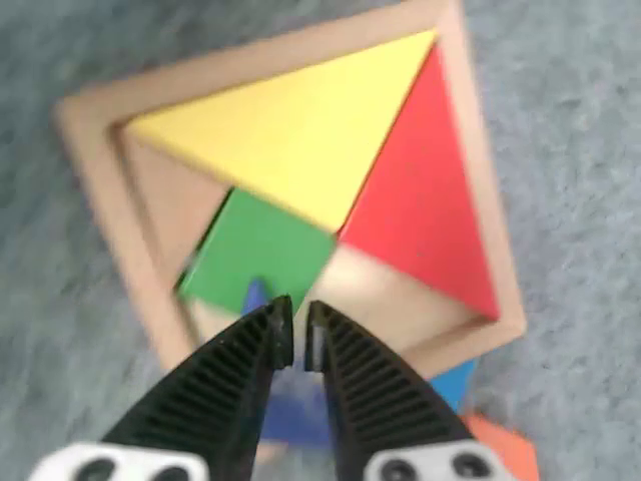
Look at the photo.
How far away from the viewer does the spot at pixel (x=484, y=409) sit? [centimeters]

The spot at pixel (x=484, y=409) sits about 17.9 cm away.

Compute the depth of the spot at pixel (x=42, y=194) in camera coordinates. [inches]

Somewhere near 5.1 in.

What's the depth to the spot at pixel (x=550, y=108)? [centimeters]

It's roughly 16.9 cm from the lens.

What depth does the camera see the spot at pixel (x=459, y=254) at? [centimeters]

It's about 15.7 cm away.

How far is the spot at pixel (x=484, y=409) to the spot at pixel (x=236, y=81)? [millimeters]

~150 mm

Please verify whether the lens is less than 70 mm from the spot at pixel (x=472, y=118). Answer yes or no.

No

